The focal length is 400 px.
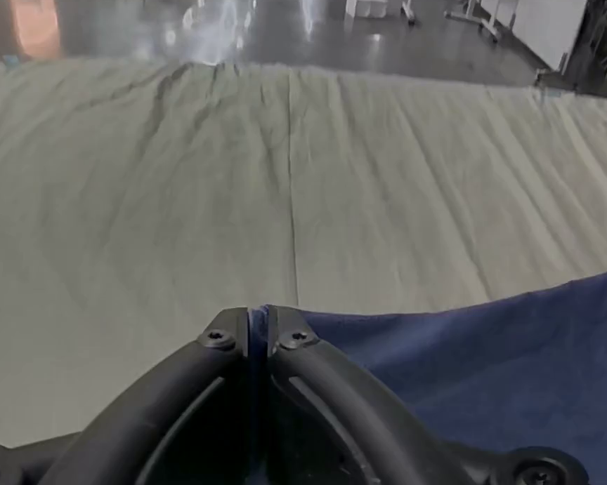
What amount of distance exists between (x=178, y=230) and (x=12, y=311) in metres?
0.207

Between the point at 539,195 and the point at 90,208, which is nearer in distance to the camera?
the point at 90,208

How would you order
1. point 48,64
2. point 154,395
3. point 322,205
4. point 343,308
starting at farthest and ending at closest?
point 48,64, point 322,205, point 343,308, point 154,395

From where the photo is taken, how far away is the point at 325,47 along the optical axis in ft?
7.392

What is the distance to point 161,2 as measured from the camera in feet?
8.919

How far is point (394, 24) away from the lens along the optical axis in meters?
2.745

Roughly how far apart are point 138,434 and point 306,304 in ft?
1.136

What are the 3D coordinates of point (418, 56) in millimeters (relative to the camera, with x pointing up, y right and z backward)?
(1143, 763, -2295)

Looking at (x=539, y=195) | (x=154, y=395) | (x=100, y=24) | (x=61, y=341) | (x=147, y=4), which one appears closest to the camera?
(x=154, y=395)

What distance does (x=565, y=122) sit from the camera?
0.775 m

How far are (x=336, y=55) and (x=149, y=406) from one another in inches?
94.07

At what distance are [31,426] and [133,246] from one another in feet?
0.732

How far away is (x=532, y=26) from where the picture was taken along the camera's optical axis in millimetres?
2510

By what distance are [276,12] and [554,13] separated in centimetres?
213.8

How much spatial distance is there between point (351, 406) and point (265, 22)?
2.918 m

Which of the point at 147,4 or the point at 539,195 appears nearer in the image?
the point at 539,195

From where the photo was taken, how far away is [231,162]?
550mm

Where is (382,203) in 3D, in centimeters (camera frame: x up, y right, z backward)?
(5.0, 10.5, -52.8)

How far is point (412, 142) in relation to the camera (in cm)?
64.1

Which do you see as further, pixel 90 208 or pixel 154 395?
pixel 90 208

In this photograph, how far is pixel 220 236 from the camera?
454 mm

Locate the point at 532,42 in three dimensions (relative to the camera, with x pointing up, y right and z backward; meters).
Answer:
(1.426, 1.852, -2.549)

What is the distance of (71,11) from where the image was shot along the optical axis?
250.5 cm
